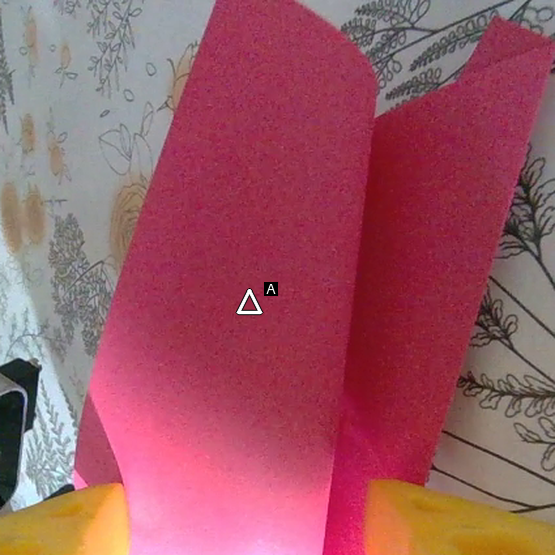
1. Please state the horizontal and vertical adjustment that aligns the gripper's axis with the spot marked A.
0.001 m to the right and 0.037 m up should do it.
